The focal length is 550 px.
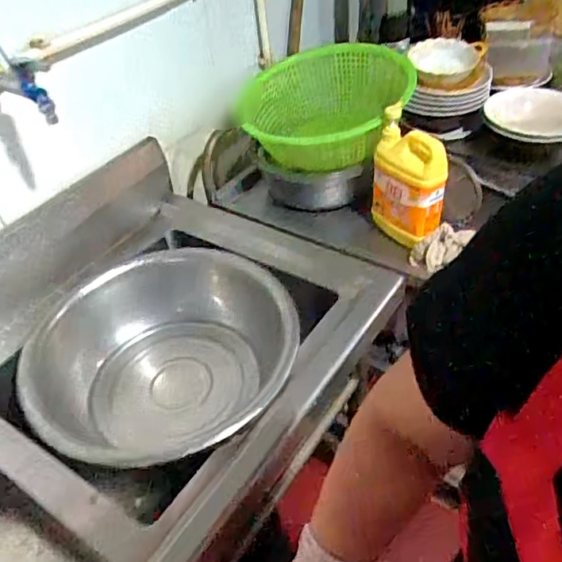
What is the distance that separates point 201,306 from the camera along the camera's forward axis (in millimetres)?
1158

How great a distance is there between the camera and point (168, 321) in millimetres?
1146

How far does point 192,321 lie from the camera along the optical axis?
1.148 m

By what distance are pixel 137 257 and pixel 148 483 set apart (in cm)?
49.1

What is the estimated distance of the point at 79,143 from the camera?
1.226 metres

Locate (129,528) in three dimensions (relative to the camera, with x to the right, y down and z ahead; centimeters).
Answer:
(-19.6, 32.1, 71.4)

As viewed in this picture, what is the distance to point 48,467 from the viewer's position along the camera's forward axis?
0.779m

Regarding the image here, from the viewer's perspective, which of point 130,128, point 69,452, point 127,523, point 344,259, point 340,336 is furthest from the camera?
point 130,128

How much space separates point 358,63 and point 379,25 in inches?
21.73

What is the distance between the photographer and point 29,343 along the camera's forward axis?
0.999 m

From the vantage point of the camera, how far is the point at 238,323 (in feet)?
3.630

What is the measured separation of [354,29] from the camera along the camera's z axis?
174.9 centimetres

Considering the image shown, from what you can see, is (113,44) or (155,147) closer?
(113,44)

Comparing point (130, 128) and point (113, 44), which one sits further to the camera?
point (130, 128)

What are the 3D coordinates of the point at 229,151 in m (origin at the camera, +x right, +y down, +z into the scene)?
(-0.125, -0.313, 1.329)

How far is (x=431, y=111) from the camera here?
4.074 ft

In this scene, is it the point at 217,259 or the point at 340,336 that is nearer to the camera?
the point at 340,336

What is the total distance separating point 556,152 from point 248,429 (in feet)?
2.889

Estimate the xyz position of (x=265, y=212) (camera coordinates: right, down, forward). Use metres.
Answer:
(-0.034, -0.152, 1.217)

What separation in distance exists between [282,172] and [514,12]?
79.3cm

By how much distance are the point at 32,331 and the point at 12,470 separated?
294mm

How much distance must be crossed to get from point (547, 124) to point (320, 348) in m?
0.945

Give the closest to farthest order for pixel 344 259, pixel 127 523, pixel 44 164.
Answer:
pixel 127 523 < pixel 344 259 < pixel 44 164
